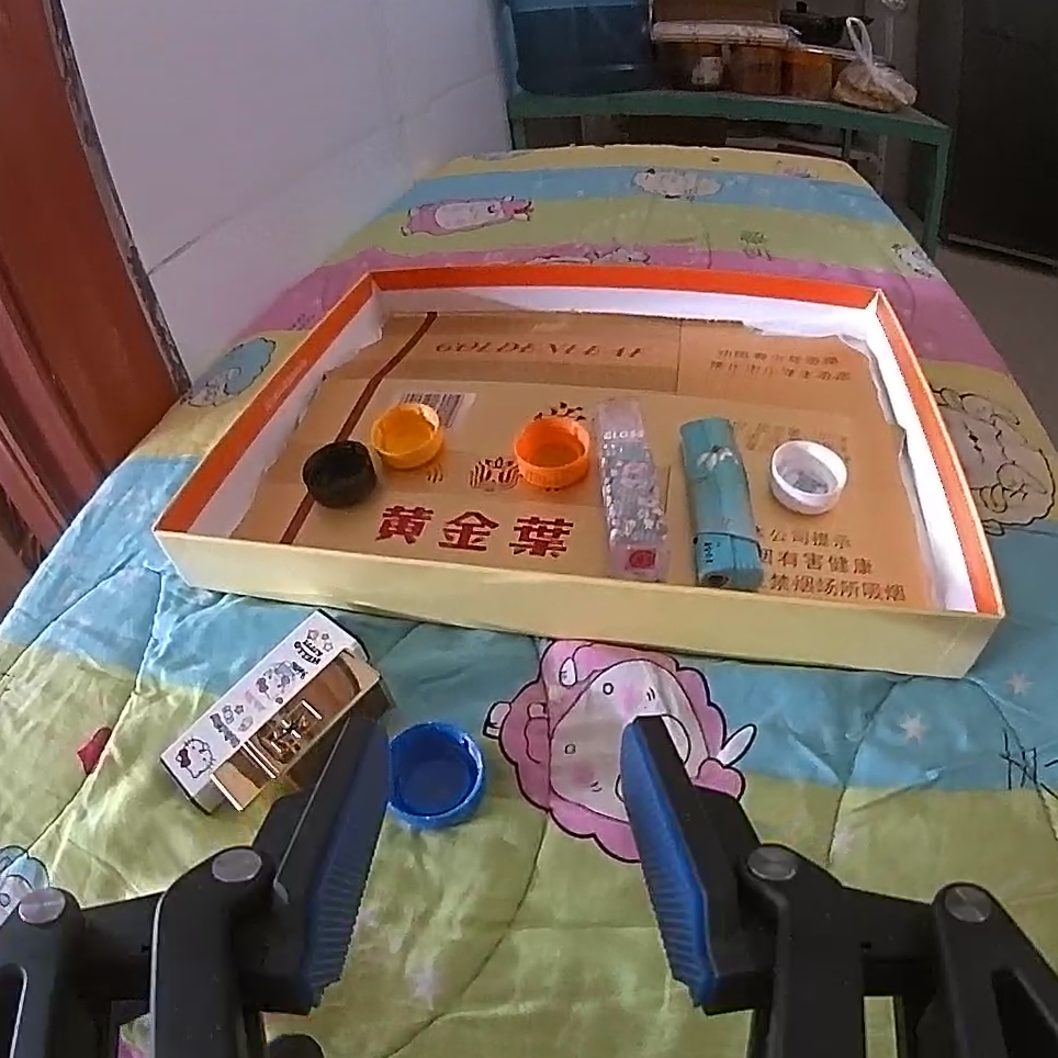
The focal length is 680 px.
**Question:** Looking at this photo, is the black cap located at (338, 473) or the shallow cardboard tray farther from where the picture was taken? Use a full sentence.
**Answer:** Out of the black cap located at (338, 473) and the shallow cardboard tray, the one further from the camera is the black cap.

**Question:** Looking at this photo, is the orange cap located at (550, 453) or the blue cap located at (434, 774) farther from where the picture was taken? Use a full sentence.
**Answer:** Out of the orange cap located at (550, 453) and the blue cap located at (434, 774), the one further from the camera is the orange cap.

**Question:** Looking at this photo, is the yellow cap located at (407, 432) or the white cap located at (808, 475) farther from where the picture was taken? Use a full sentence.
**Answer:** Out of the yellow cap located at (407, 432) and the white cap located at (808, 475), the one further from the camera is the yellow cap.

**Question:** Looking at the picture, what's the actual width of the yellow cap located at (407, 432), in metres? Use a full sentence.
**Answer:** The true width of the yellow cap located at (407, 432) is 0.031 m.

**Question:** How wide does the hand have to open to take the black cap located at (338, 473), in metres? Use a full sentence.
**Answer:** The black cap located at (338, 473) is roughly 0.031 m across.

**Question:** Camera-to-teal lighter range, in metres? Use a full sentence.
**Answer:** The teal lighter sits 0.235 m from the camera.

